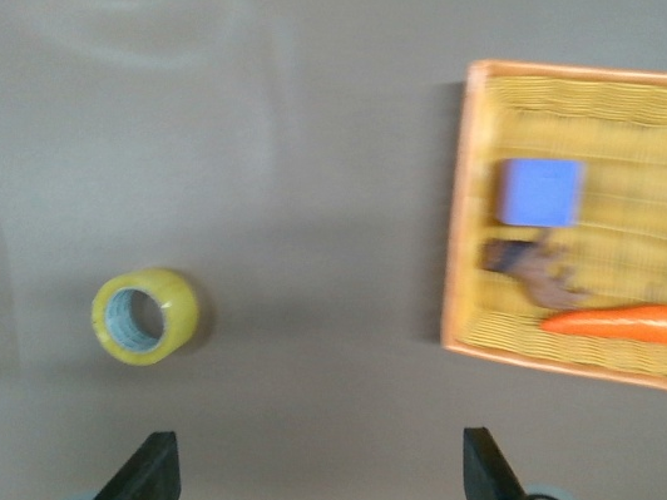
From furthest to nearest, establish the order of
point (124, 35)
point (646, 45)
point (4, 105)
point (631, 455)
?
point (4, 105) → point (124, 35) → point (631, 455) → point (646, 45)

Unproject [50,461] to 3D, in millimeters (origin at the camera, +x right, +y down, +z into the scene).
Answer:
(-385, 289, 667)

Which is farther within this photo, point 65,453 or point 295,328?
point 65,453

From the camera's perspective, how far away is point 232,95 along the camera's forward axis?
551mm

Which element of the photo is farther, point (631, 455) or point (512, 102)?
point (631, 455)

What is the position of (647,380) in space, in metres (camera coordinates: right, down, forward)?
(0.297, 0.123, 0.440)

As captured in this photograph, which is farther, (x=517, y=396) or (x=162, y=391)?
(x=162, y=391)

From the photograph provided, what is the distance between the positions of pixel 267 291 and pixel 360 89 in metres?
0.249

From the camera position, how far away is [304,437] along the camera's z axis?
58.3cm

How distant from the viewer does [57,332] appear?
0.638 metres

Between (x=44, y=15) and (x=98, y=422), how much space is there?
50.6 centimetres

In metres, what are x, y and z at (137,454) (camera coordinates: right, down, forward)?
(-0.054, 0.056, 0.133)

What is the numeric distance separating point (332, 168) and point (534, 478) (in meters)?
0.416

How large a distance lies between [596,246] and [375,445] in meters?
0.333

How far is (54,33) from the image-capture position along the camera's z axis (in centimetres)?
58.4

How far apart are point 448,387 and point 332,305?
161 mm

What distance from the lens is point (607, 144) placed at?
1.566 ft

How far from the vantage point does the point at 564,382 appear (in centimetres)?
51.3

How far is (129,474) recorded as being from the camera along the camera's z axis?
12.3 cm

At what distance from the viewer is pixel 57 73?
0.589 meters

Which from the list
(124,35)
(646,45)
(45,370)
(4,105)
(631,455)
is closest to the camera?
(646,45)

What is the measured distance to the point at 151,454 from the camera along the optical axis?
5.25 inches

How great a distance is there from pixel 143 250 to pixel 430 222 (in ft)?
1.128
